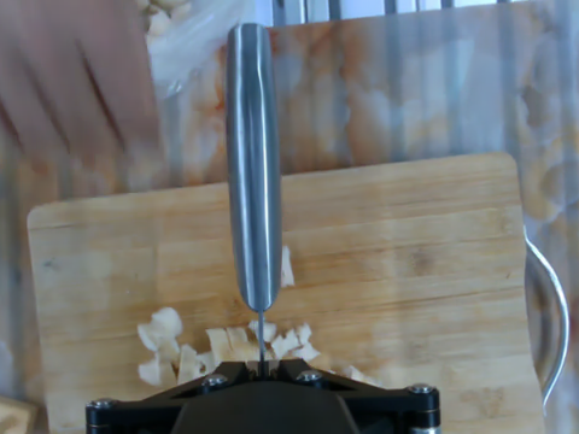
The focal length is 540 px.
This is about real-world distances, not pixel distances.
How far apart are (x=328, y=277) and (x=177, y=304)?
0.106 m

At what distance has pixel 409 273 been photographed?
0.375 metres

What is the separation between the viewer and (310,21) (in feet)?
1.311

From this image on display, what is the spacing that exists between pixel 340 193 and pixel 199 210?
0.098m

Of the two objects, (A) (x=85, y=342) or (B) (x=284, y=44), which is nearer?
(A) (x=85, y=342)

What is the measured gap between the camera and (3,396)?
0.385m

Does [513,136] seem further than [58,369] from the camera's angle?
Yes

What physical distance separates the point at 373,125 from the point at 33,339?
0.290m

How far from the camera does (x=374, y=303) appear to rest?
1.228 feet

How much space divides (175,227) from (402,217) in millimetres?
156

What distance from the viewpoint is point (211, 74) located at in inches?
15.56

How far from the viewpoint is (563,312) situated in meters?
0.389

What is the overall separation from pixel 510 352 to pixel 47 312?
31.8 cm

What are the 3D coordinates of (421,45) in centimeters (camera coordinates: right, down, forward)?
(9.5, -12.3, 39.8)

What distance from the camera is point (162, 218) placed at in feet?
1.229

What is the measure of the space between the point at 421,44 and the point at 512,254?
0.162 m

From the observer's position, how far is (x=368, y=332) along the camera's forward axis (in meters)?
0.373

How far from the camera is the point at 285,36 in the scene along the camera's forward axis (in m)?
0.397

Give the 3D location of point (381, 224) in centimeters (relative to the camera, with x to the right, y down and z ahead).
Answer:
(6.3, 0.5, 37.7)

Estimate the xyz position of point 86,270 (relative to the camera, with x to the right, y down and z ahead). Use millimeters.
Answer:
(-141, 37, 372)
